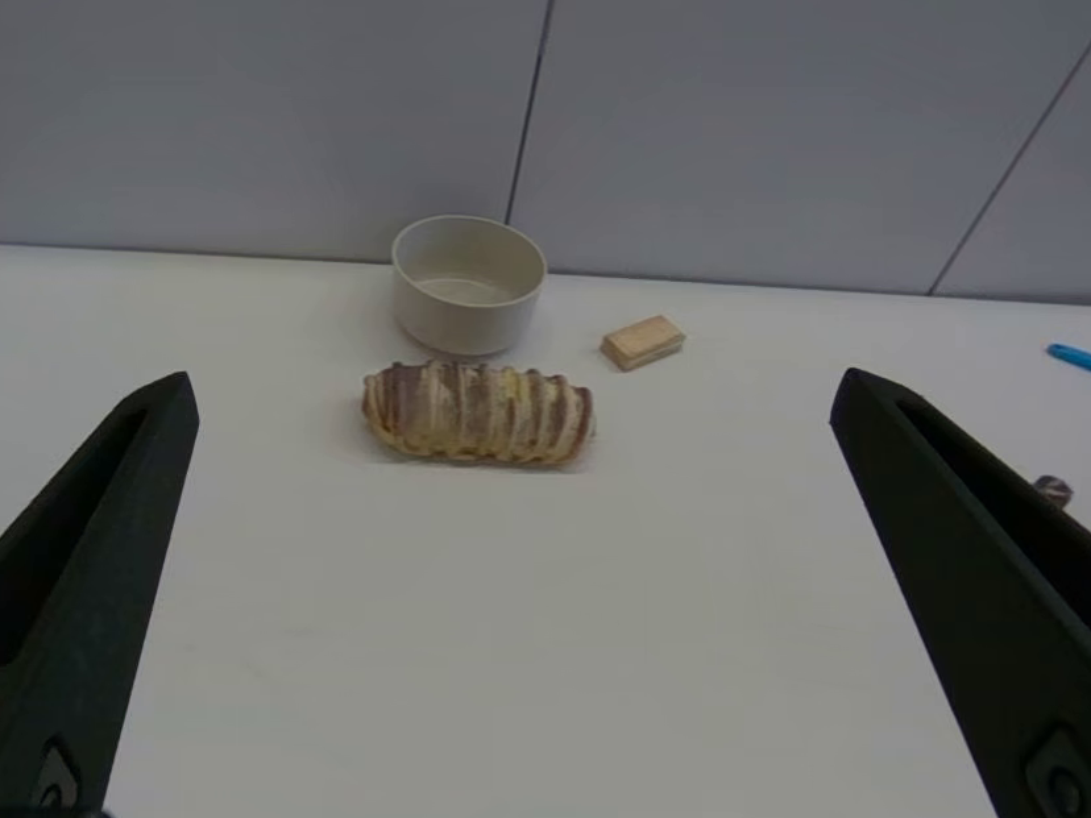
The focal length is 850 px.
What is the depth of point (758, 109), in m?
0.623
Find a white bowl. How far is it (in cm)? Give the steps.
Pixel: (469, 265)
Opposite edges: (394, 285), (542, 285)
Size in the image = 542 - 394 = 148 px
Physical size ~ 11.1 cm
Depth = focal length * physical size / size in the image = 850 * 11.1 / 148 = 63.8 cm
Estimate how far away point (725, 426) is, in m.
0.615
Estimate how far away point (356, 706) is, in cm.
43.1
